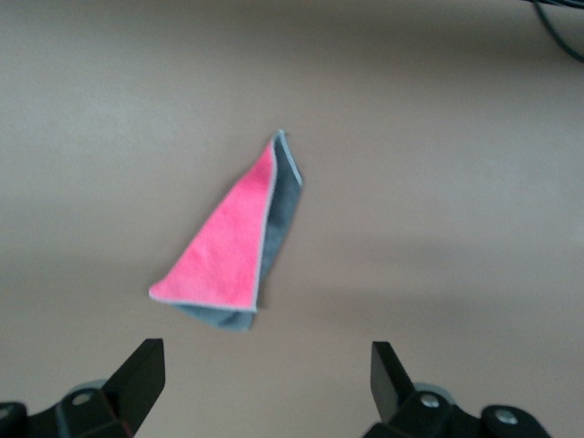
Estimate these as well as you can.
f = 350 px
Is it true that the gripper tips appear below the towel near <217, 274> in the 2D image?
Yes.
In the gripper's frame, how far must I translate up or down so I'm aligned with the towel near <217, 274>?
Move 3.9 cm down.
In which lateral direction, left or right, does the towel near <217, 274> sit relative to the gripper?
Hmm, left.
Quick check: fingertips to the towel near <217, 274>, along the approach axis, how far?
27.3 cm more.
